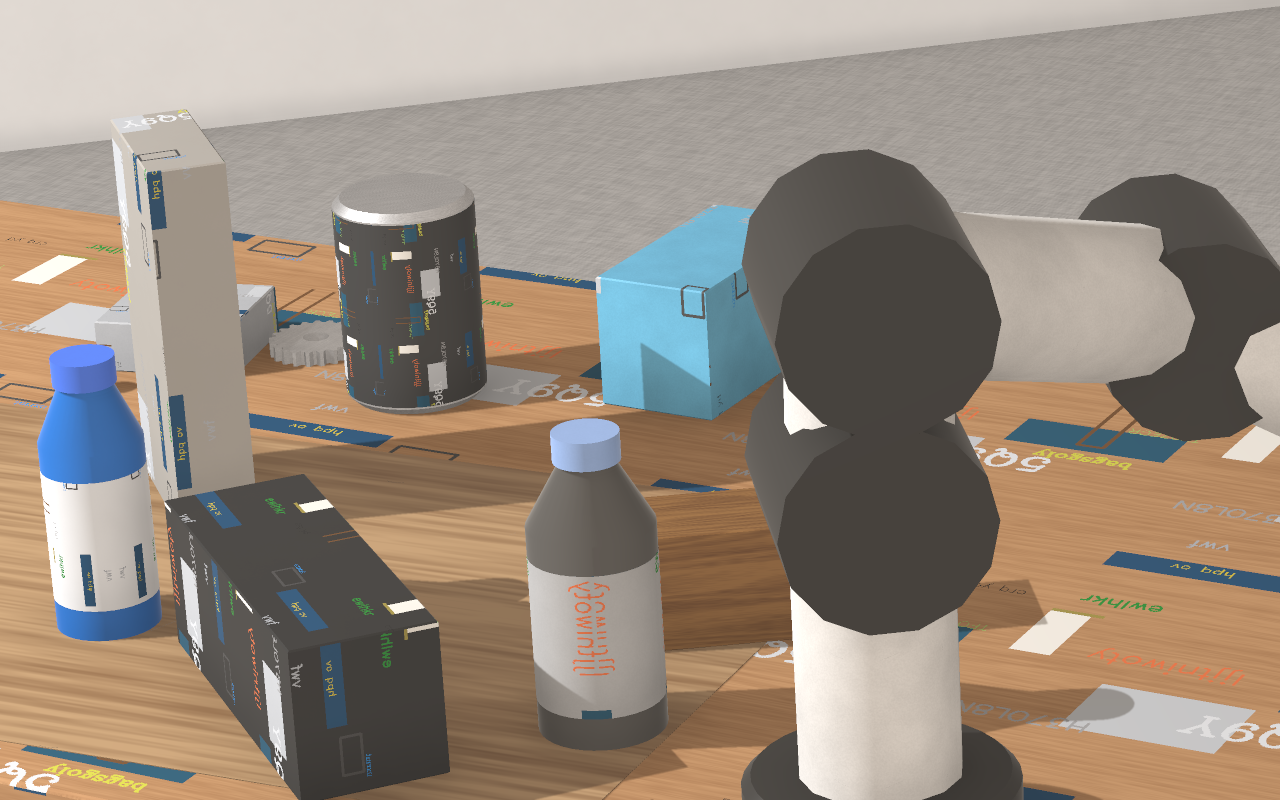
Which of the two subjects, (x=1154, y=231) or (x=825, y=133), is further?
(x=825, y=133)

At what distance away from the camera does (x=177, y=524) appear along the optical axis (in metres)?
2.109

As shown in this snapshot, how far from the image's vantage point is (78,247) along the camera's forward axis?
2693 millimetres

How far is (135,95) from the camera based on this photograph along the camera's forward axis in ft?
18.129

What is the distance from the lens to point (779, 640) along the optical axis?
83.30 inches

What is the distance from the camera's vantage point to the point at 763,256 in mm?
1825

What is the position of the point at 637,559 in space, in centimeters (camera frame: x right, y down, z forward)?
(-0.1, 6.9, 199.4)

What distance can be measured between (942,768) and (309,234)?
3.344 metres

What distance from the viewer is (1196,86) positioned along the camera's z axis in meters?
5.495

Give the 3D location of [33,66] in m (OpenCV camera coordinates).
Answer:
(-0.718, -0.395, 5.488)

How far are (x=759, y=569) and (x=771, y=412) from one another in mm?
240

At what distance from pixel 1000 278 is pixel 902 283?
73 mm

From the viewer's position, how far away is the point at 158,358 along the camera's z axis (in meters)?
2.260

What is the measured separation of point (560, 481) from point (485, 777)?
0.132m

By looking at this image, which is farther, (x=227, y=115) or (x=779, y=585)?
(x=227, y=115)

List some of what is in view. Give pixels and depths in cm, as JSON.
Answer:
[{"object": "gear", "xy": [308, 344], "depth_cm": 249.6}]

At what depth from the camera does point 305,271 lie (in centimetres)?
263.1

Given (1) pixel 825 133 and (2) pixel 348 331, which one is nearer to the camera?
(2) pixel 348 331
